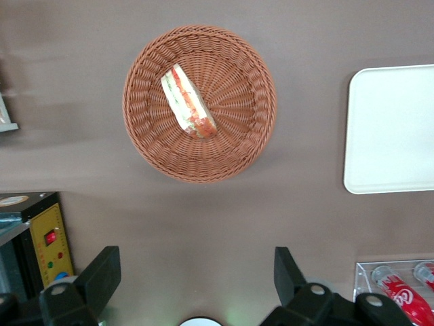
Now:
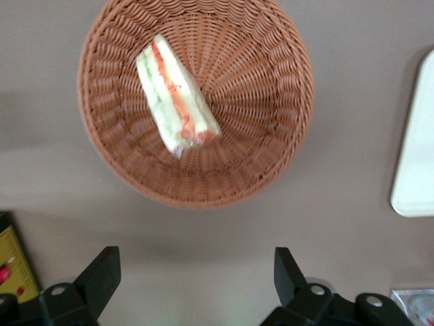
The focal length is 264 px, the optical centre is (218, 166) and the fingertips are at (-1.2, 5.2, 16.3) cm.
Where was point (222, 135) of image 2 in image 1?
[217, 130]
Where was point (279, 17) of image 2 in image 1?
[251, 53]
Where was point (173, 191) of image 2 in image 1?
[183, 170]
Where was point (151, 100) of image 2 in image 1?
[171, 101]
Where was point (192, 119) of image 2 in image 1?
[198, 111]
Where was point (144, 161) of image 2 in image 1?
[162, 149]
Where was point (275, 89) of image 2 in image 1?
[253, 99]
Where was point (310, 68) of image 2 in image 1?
[272, 83]
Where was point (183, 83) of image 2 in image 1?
[192, 91]
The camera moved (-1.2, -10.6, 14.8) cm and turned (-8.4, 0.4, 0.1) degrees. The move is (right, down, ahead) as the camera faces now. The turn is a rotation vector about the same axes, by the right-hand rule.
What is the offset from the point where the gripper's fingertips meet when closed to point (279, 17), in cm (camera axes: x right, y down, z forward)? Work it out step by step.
Same point in image 1: (251, 53)
Lens distortion: small
Corrected for the turn = (251, 53) rotated by (8.4, -0.4, -0.1) degrees = (251, 4)
Shift in x = 251 − 279 = -28 px
Pixels from centre = 251 − 218 = 33 px
Depth = (focal length × move right − pixels from centre × move ahead) / shift = (264 × (-1.2) − 33 × 14.8) / (-28) = (-316.8 − 488.4) / (-28) = -805.2 / (-28) = 28.8 cm
Right of the camera = (x − centre x) × depth / focal length = (279 − 218) × 28.8 / 264 = 6.7 cm
Down from the camera = (y − centre y) × depth / focal length = (17 − 166) × 28.8 / 264 = -16.3 cm
Offset = (right, down, depth) − fingertips = (6.7, -16.3, 28.8) − (-1.2, 5.2, 16.3) = (7.9, -21.5, 12.5) cm
If I closed now, would that point be between the fingertips? no
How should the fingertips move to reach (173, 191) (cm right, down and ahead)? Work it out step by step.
Same point in image 1: (183, 170)
Lens distortion: small
Corrected for the turn = (183, 170) rotated by (8.4, -0.4, -0.1) degrees = (181, 131)
Shift in y = 131 − 191 = -60 px
Pixels from centre = 131 − 166 = -35 px
Depth = (focal length × move down − pixels from centre × move ahead) / shift = (264 × (-10.6) − (-35) × 14.8) / (-60) = (-2798.4 − (-518)) / (-60) = -2280.4 / (-60) = 38.0 cm
Right of the camera = (x − centre x) × depth / focal length = (173 − 218) × 38.0 / 264 = -6.5 cm
Down from the camera = (y − centre y) × depth / focal length = (191 − 166) × 38.0 / 264 = 3.6 cm
Offset = (right, down, depth) − fingertips = (-6.5, 3.6, 38.0) − (-1.2, 5.2, 16.3) = (-5.3, -1.6, 21.7) cm
If I closed now, would that point be between the fingertips? no
